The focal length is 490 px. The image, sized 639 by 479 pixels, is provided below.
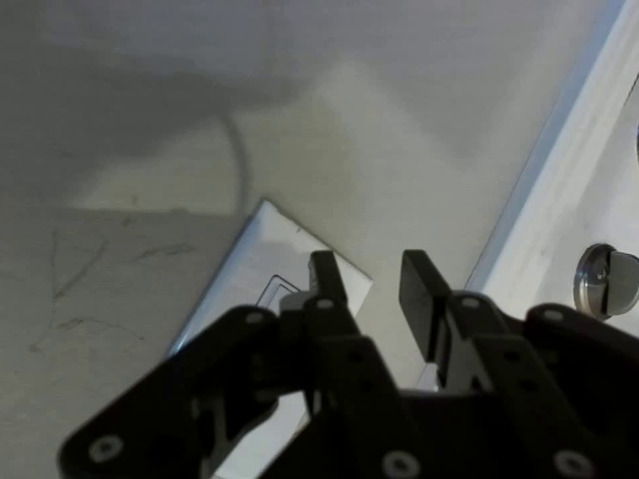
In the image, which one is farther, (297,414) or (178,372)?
(297,414)

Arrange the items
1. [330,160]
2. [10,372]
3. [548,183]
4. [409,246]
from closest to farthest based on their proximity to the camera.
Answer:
[10,372], [330,160], [409,246], [548,183]

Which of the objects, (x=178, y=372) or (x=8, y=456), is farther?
(x=8, y=456)

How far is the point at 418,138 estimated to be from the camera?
11.39 inches

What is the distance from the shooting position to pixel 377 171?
10.85 inches

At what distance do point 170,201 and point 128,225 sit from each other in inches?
0.83

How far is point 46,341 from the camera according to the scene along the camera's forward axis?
19.4cm

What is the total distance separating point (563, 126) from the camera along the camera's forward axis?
0.35m

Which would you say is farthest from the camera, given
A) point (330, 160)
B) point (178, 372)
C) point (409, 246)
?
point (409, 246)

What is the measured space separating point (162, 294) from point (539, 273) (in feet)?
0.83

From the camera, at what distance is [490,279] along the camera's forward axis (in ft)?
1.04

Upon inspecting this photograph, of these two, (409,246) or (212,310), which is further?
(409,246)

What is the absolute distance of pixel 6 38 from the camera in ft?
0.60

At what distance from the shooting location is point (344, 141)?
263 millimetres

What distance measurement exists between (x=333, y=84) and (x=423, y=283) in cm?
14.4

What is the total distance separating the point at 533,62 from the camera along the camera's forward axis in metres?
0.34

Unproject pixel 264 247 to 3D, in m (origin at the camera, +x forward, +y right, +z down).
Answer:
(0.239, -0.027, 0.004)

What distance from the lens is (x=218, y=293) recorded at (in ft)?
0.75

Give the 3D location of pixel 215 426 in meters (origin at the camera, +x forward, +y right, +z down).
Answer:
(0.101, -0.022, 0.039)

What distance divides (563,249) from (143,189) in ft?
1.03

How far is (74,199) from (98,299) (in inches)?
1.71

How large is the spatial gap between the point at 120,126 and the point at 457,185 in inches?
7.87

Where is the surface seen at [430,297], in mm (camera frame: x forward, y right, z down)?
(144, 32, 17)
